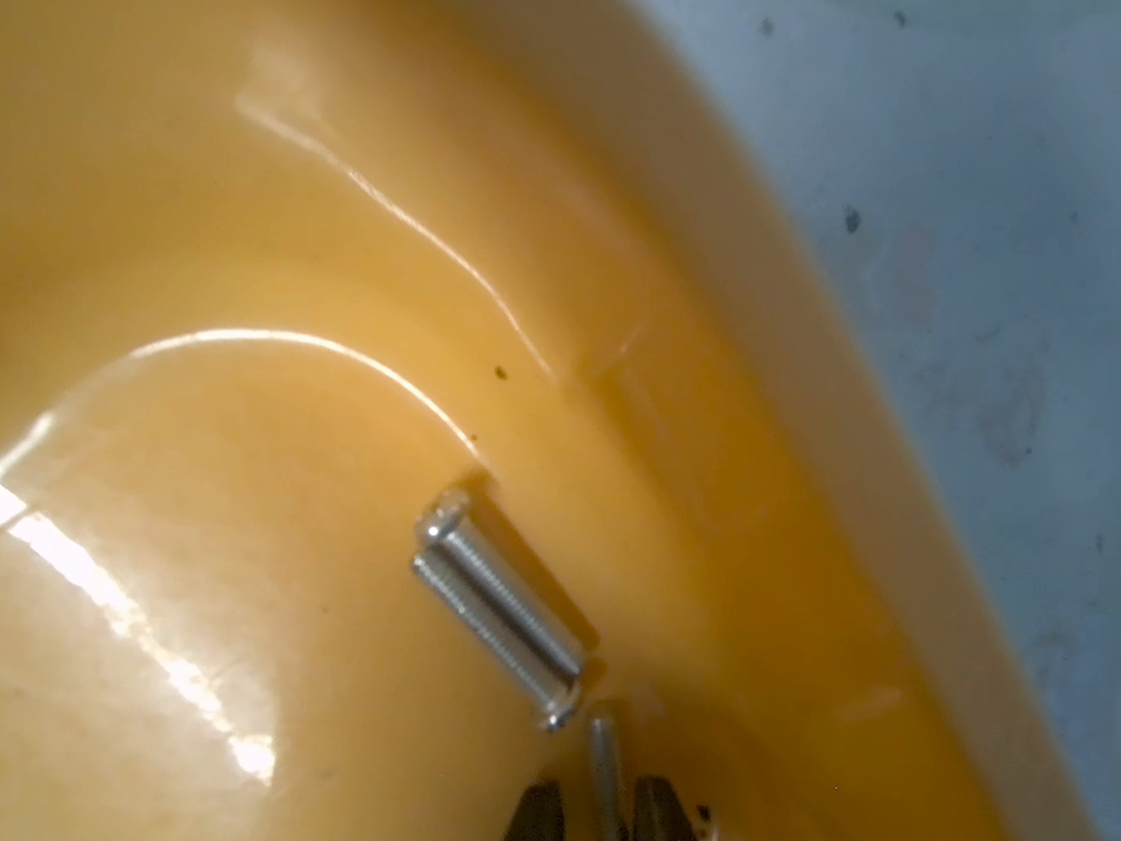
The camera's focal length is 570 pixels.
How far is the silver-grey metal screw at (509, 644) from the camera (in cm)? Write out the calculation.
Actual size ≈ 3.4 cm
Opposite edges: (430, 548), (569, 717)
Size in the image = √((569 − 430)² + (717 − 548)²) = 219 px
Distance from the camera = focal length × actual size / size in the image = 570 × 3.4 / 219 = 8.8 cm
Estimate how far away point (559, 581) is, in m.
0.089
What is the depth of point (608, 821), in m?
0.093
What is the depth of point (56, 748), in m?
0.077
